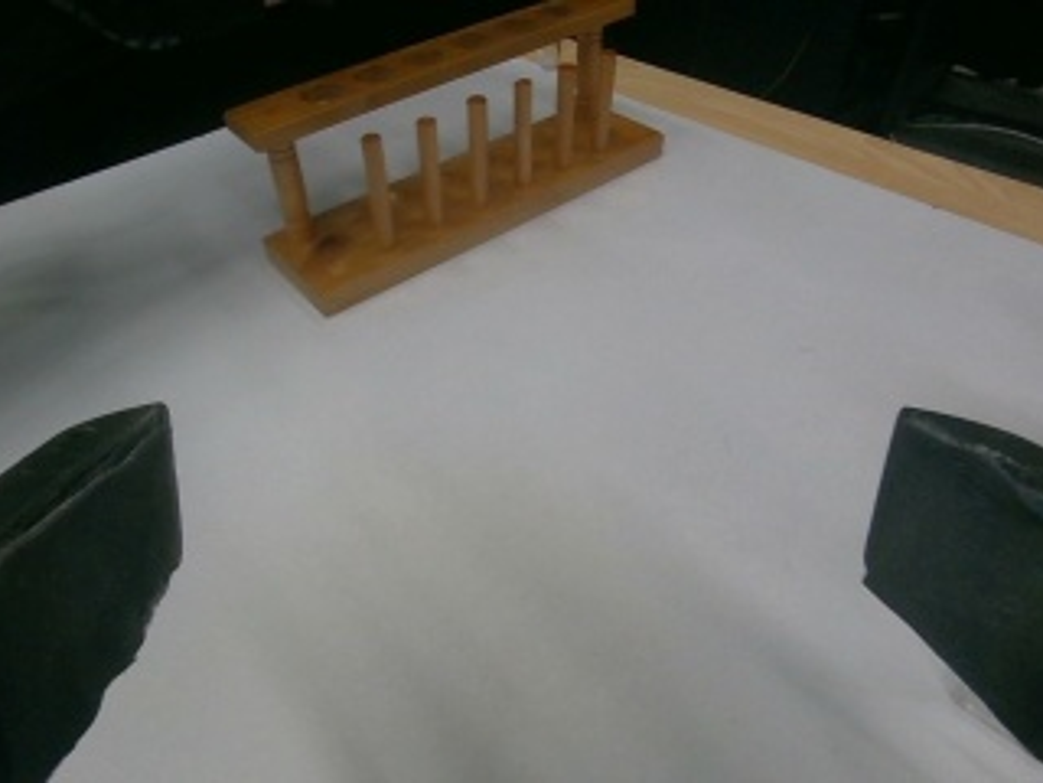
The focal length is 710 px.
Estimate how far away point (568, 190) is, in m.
0.404
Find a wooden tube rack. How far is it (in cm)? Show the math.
Location: (347, 252)
Endpoints: (421, 42), (489, 237)
Apparent size = sqrt((489 - 421)^2 + (237 - 42)^2) = 207 px
True size: about 10.4 cm
Depth = focal length * true size / apparent size = 710 * 10.4 / 207 = 35.7 cm
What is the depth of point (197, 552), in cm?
25.8
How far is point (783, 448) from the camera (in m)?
0.272
